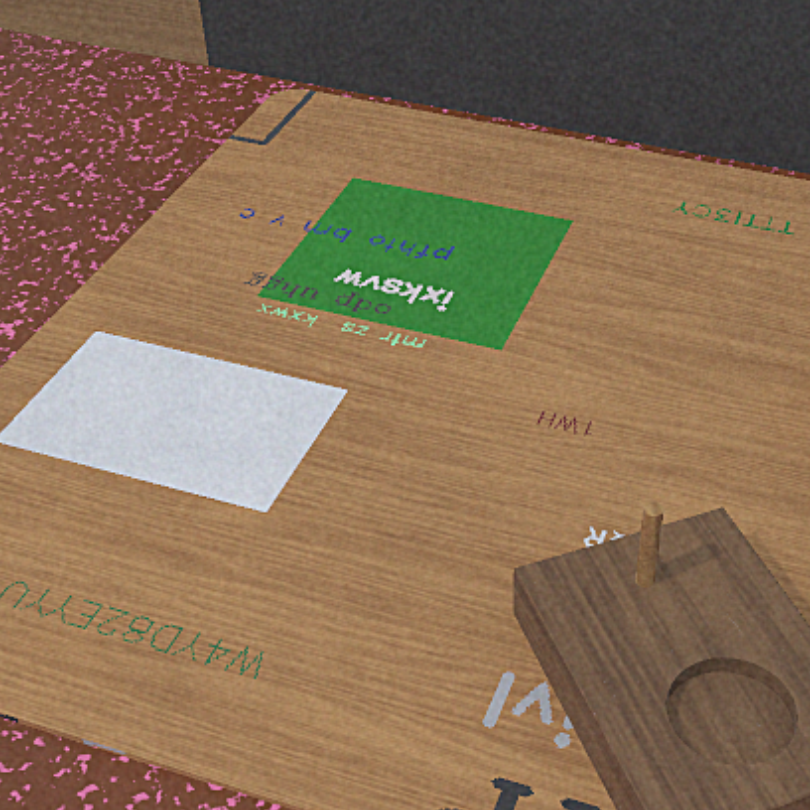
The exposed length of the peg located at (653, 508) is 28 mm.
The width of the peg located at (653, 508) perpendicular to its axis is 5 mm.
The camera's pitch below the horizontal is 41 deg.
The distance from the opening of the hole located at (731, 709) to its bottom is 6 mm.
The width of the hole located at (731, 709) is 33 mm.
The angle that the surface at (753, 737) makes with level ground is 0 deg.
